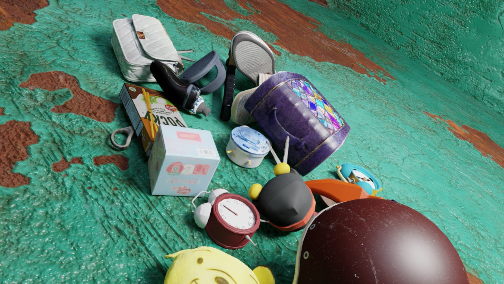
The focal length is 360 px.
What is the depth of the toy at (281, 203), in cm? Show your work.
Opposite edges: (270, 179), (302, 228)
Physical span across the view ≈ 10.3 cm
Apparent span = sqrt((302 - 270)^2 + (228 - 179)^2) = 59 px
Depth = focal length * physical span / apparent span = 360 * 10.3 / 59 = 62.8 cm
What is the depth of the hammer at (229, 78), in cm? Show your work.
Opposite edges: (231, 42), (223, 120)
Physical span across the view ≈ 20.8 cm
Apparent span = sqrt((231 - 223)^2 + (120 - 42)^2) = 78 px
Depth = focal length * physical span / apparent span = 360 * 20.8 / 78 = 96.0 cm
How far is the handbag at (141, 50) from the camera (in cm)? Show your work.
Opposite edges: (133, 14), (155, 81)
Physical span across the view ≈ 17.1 cm
Apparent span = sqrt((155 - 133)^2 + (81 - 14)^2) = 71 px
Depth = focal length * physical span / apparent span = 360 * 17.1 / 71 = 86.7 cm
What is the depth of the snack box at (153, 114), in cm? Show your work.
Opposite edges: (123, 85), (187, 126)
Physical span across the view ≈ 15.1 cm
Apparent span = sqrt((187 - 123)^2 + (126 - 85)^2) = 76 px
Depth = focal length * physical span / apparent span = 360 * 15.1 / 76 = 71.5 cm
